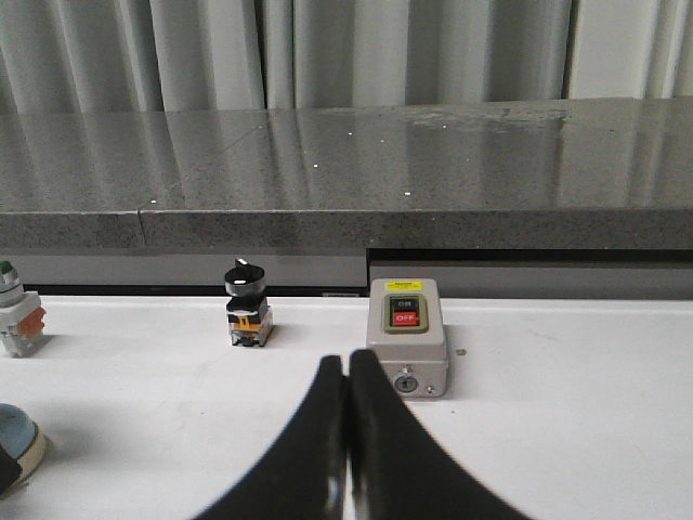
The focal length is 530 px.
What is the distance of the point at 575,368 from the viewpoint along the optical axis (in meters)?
0.42

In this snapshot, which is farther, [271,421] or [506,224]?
[506,224]

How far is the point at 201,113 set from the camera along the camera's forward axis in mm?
1060

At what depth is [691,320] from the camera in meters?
0.47

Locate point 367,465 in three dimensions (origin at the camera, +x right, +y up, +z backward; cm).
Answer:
(0.3, -3.0, -7.4)

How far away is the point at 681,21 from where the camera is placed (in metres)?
0.90

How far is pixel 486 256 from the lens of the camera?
20.21 inches

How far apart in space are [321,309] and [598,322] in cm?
25.2

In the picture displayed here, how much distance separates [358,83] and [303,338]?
74.4 cm

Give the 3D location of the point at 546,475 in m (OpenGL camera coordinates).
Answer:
(0.123, -0.138, -0.326)

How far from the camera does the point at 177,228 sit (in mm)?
520

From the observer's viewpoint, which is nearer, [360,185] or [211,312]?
[211,312]

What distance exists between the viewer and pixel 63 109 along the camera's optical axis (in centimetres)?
118.3

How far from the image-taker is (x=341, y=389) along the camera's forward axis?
0.308ft

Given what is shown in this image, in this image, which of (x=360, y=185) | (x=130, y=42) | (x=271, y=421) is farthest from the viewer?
(x=130, y=42)

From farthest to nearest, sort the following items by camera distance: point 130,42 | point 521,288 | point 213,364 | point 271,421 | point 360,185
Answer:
point 130,42, point 360,185, point 521,288, point 213,364, point 271,421

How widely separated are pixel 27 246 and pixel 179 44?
65.0 cm

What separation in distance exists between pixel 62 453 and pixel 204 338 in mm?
147

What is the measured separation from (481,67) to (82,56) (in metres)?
0.80

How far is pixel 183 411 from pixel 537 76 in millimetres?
909

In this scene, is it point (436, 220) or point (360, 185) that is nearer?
point (436, 220)

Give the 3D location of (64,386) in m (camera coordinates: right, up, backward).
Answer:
(-0.222, -0.110, -0.428)

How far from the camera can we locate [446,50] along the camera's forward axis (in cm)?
105.9
